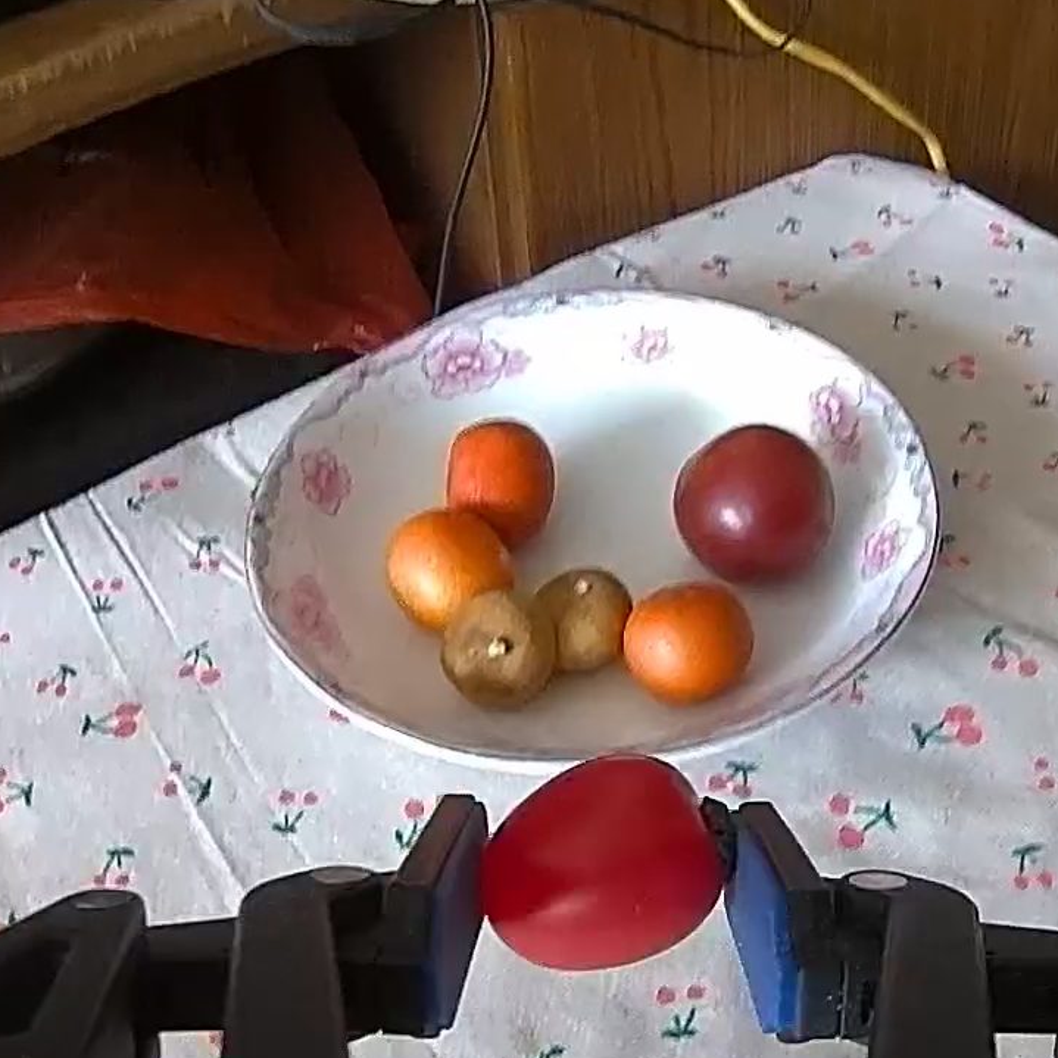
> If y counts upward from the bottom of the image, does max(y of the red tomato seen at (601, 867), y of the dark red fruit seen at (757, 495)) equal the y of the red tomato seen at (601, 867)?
no
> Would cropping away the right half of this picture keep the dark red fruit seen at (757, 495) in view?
no
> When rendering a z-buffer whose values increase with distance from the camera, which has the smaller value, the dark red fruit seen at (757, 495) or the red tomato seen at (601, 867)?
the red tomato
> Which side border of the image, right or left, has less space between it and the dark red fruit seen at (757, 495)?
right
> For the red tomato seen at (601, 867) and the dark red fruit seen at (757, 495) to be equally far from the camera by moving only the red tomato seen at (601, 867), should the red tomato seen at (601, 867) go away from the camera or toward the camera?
away from the camera
